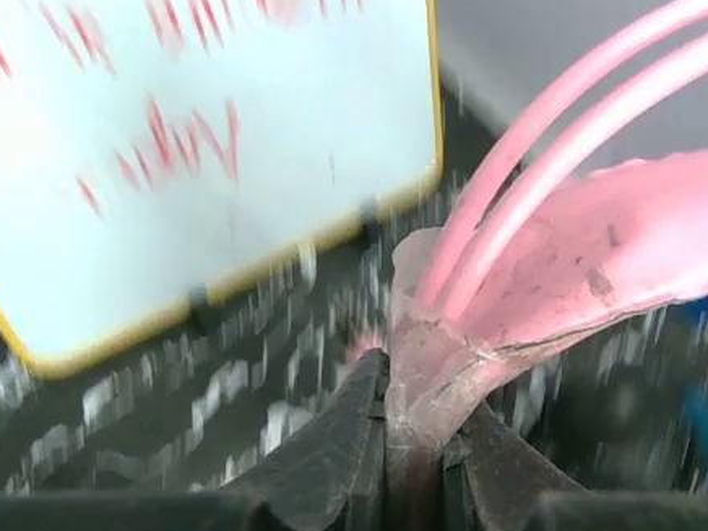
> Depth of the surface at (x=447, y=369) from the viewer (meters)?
The camera is 0.103 meters from the surface at (x=447, y=369).
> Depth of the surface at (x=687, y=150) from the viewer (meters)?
The camera is 0.570 meters from the surface at (x=687, y=150).
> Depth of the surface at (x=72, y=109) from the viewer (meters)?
The camera is 0.410 meters from the surface at (x=72, y=109).
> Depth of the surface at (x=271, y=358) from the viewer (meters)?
The camera is 0.545 meters from the surface at (x=271, y=358).
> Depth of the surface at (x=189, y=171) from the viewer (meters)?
The camera is 0.471 meters from the surface at (x=189, y=171).
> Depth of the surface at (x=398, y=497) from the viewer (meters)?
The camera is 0.096 meters from the surface at (x=398, y=497).
